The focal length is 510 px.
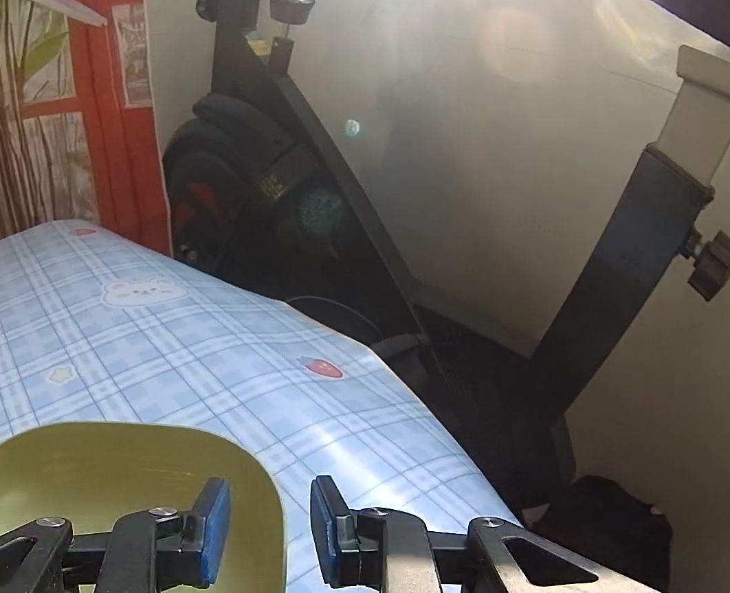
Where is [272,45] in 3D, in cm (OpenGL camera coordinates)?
(-10.6, 33.2, -60.9)

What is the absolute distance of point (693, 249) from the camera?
0.350 metres

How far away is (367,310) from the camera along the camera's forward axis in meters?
0.635

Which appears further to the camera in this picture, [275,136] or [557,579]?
[275,136]

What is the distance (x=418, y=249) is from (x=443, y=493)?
2.368 ft

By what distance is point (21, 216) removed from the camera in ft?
1.836

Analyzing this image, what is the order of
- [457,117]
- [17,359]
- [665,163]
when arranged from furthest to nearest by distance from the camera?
[457,117] → [665,163] → [17,359]

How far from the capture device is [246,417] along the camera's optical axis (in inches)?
10.55

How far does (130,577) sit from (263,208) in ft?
2.139

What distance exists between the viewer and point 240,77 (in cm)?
67.0

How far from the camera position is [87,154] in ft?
1.931

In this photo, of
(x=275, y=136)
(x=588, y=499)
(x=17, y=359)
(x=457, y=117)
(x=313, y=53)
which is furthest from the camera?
(x=313, y=53)

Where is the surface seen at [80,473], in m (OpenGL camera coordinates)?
(-0.115, -0.071, -0.178)

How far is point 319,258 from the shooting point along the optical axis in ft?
2.207

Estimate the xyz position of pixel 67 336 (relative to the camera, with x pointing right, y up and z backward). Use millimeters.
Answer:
(-204, -23, -312)

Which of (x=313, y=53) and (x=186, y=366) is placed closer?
(x=186, y=366)

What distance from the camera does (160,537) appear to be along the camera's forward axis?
8.1 cm

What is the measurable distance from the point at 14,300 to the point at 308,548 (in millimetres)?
318

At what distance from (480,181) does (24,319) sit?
2.230 ft

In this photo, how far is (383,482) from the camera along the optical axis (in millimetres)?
238

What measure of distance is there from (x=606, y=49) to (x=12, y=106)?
75.7 cm

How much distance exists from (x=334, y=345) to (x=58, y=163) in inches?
18.39

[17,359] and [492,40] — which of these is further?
[492,40]
